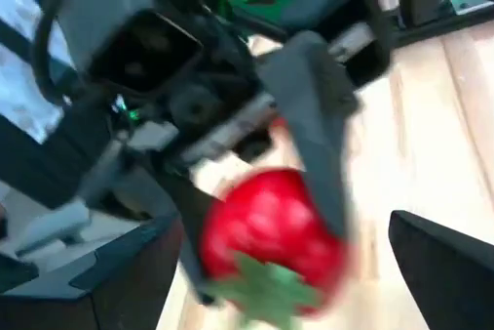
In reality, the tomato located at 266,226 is 44 mm wide.
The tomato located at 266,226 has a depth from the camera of 119 mm.
